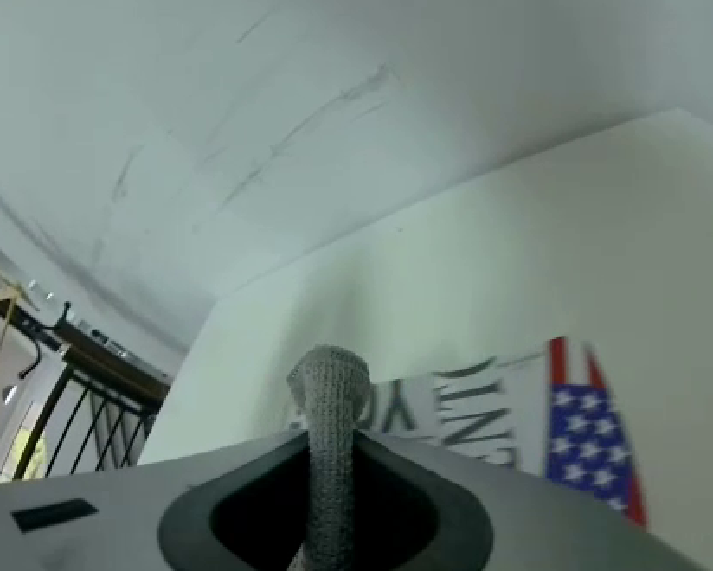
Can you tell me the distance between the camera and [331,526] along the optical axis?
68 millimetres

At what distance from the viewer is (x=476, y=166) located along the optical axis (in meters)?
0.263

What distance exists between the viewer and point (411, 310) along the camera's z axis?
204 millimetres

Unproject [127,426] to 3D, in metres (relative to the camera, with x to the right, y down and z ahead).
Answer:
(-2.259, 1.380, 1.812)

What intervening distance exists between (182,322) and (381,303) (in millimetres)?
638

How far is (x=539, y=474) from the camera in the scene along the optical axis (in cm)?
6.9

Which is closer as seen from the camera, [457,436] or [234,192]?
[457,436]

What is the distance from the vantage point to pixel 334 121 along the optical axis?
10.02 inches

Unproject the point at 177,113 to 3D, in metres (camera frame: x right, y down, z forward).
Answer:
(-0.213, -0.217, 0.249)

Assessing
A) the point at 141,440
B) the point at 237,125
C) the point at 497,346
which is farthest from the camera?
the point at 141,440

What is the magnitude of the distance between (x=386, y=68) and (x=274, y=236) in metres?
0.258

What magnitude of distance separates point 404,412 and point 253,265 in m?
0.378

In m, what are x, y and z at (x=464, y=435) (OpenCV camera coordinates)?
(0.045, 0.059, 0.093)

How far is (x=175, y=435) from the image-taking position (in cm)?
27.5

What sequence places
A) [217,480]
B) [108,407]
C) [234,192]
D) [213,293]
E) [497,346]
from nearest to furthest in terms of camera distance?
[217,480]
[497,346]
[234,192]
[213,293]
[108,407]

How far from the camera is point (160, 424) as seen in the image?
0.316 metres

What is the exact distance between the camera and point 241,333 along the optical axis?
347mm

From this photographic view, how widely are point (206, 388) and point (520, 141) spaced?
477 mm

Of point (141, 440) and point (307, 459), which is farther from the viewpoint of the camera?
point (141, 440)

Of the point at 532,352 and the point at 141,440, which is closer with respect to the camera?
the point at 532,352

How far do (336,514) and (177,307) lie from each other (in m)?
0.665

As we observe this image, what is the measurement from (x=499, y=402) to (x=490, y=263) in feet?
0.393

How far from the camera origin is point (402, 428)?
0.109 m
